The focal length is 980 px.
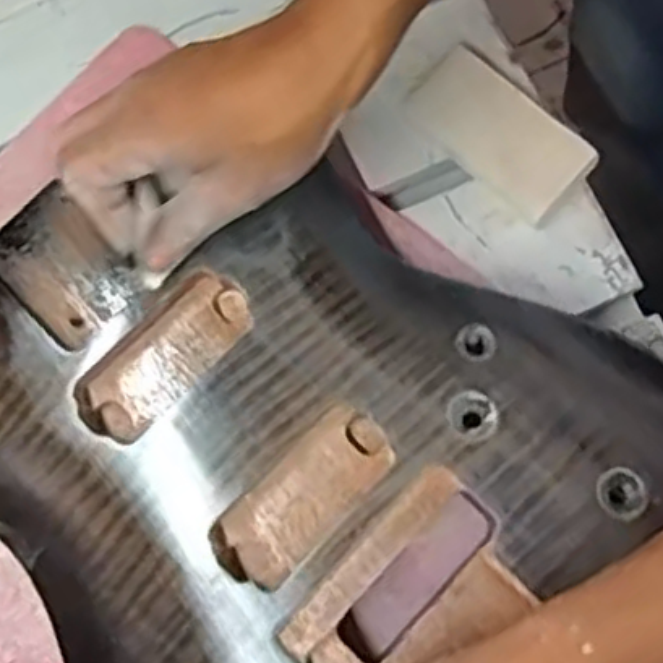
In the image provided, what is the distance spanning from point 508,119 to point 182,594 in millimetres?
280

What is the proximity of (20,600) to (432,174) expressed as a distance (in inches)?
11.41

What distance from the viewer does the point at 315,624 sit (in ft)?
1.381

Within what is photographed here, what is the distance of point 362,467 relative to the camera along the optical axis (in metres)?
0.447

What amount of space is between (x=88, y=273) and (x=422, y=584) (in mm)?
214

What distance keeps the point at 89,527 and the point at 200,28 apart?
0.903 ft

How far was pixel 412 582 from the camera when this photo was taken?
467 millimetres

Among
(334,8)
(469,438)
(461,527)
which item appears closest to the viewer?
(334,8)

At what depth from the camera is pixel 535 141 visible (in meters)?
0.501

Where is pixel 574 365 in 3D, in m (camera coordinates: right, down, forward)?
(0.110, 0.015, 0.440)

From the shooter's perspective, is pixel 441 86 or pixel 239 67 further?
pixel 441 86

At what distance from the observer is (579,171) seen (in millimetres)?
496

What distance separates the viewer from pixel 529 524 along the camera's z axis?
1.382 ft

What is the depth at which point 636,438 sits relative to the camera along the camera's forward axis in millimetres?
431

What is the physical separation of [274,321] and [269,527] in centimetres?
9.0

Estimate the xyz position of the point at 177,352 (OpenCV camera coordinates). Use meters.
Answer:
(-0.070, 0.009, 0.465)

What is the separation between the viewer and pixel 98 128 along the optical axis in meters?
0.415

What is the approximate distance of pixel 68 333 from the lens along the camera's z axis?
467mm

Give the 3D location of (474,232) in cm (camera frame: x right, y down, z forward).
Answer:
(7.5, -5.2, 50.5)

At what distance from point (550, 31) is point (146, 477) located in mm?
1132

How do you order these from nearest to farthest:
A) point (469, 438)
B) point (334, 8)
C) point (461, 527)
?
point (334, 8) < point (469, 438) < point (461, 527)

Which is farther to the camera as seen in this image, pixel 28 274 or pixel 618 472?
pixel 28 274
